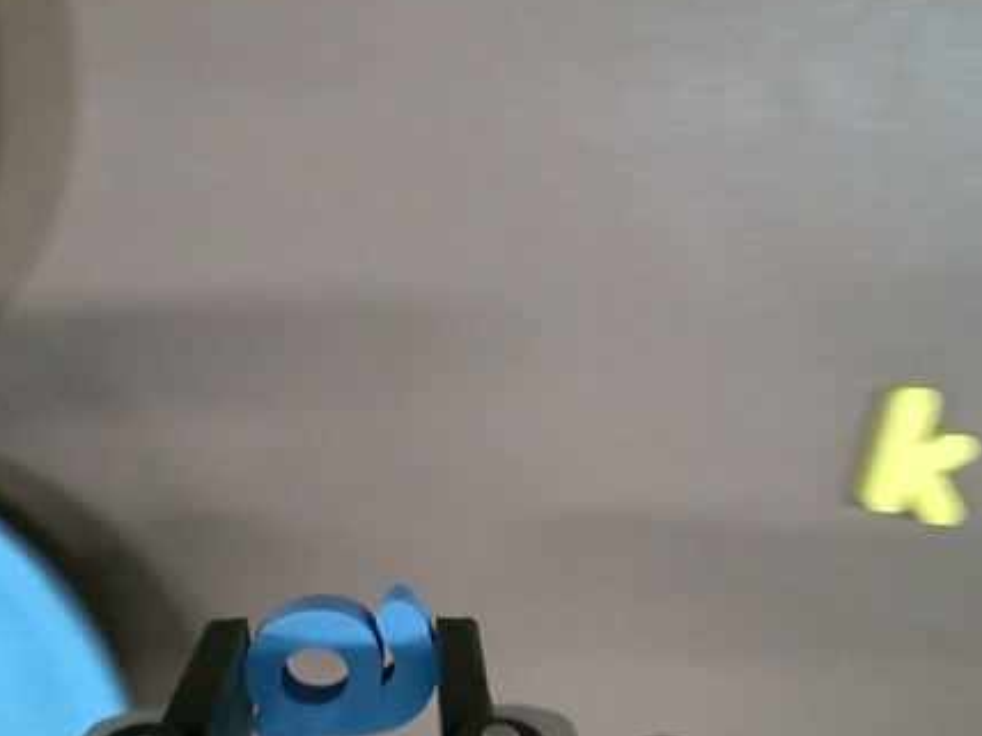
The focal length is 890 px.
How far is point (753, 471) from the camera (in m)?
0.241
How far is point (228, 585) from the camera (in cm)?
26.4
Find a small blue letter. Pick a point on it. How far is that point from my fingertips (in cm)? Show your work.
Where the fingertips would meet: at (341, 663), depth ≈ 16.4 cm
Small blue letter: at (393, 688), depth ≈ 14.6 cm
Ahead = object depth − fingertip depth = 14.6 − 16.4 = -1.8 cm
Right of the fingertips ≈ 1.0 cm
Down from the fingertips ≈ -0.2 cm
Total distance = √(ahead² + right² + down²) = √((-1.8)² + 1.0² + (-0.2)²) = 2.1 cm
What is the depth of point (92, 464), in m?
0.264
